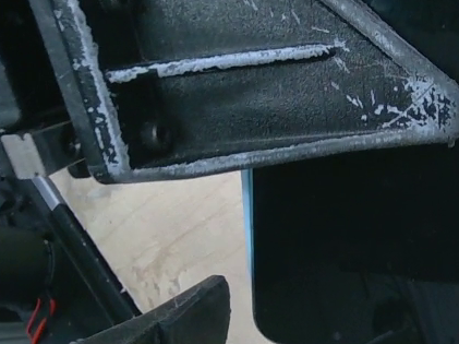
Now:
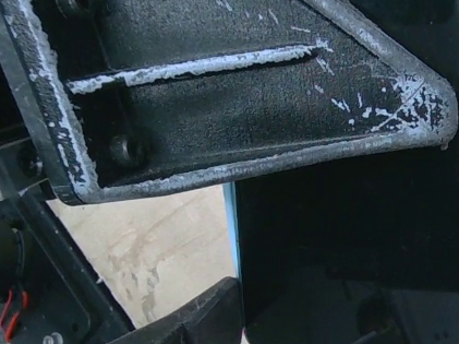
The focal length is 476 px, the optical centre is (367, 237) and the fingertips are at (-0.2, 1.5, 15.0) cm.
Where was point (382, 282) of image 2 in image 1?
[398, 277]
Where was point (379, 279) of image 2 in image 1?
[390, 272]
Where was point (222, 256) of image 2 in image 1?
[241, 266]
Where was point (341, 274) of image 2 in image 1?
[353, 266]
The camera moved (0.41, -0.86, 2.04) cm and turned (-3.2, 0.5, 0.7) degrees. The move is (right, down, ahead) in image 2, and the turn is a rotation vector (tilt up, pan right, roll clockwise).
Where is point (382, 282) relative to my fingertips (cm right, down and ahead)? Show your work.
Same point in image 1: (398, 277)
Lens distortion: small
Corrected for the turn = (398, 277) rotated by (3.2, -0.5, -0.7) degrees = (394, 250)
Shift in y = 250 - 282 = -32 px
Pixels from centre = 250 - 237 = 13 px
Depth = (focal length · move down - pixels from centre · move ahead) / shift = (476 · (-0.86) - 13 · 2.04) / (-32) = (-409.36 - 26.52) / (-32) = -435.88 / (-32) = 13.6 cm
Right of the camera = (x - centre x) · depth / focal length = (382 - 367) · 13.6 / 476 = 0.4 cm
Down from the camera = (y - centre y) · depth / focal length = (282 - 237) · 13.6 / 476 = 1.3 cm
From the fingertips = (right, down, depth) - fingertips = (0.4, 1.3, 13.6) - (-0.2, 1.5, 15.0) = (0.6, -0.2, -1.4) cm
Between the fingers? maybe
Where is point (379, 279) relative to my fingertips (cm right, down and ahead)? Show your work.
Same point in image 1: (390, 272)
Lens distortion: small
Corrected for the turn = (390, 272) rotated by (3.2, -0.5, -0.7) degrees = (386, 245)
Shift in y = 245 - 279 = -34 px
Pixels from centre = 245 - 237 = 8 px
Depth = (focal length · move down - pixels from centre · move ahead) / shift = (476 · (-0.86) - 8 · 2.04) / (-34) = (-409.36 - 16.32) / (-34) = -425.68 / (-34) = 12.5 cm
Right of the camera = (x - centre x) · depth / focal length = (379 - 367) · 12.5 / 476 = 0.3 cm
Down from the camera = (y - centre y) · depth / focal length = (279 - 237) · 12.5 / 476 = 1.1 cm
From the fingertips = (right, down, depth) - fingertips = (0.3, 1.1, 12.5) - (-0.2, 1.5, 15.0) = (0.5, -0.4, -2.5) cm
Between the fingers? no
